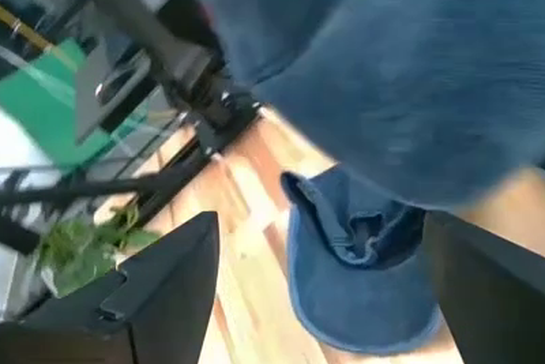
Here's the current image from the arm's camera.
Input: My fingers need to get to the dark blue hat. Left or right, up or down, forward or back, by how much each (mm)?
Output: Right by 53 mm / down by 200 mm / forward by 237 mm.
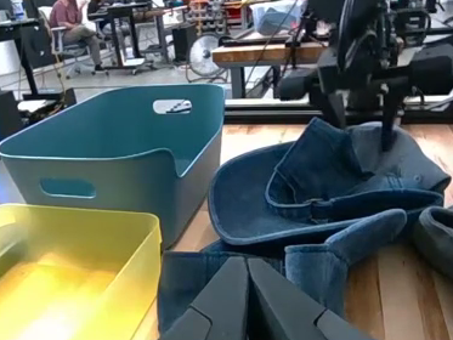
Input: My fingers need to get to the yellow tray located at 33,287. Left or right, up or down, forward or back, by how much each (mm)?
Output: Left by 190 mm / down by 147 mm / forward by 240 mm.
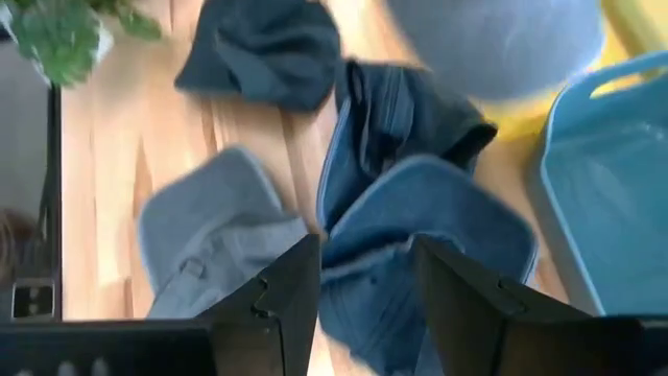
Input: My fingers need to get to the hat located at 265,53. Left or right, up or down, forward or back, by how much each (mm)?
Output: Left by 108 mm / up by 66 mm / forward by 370 mm.
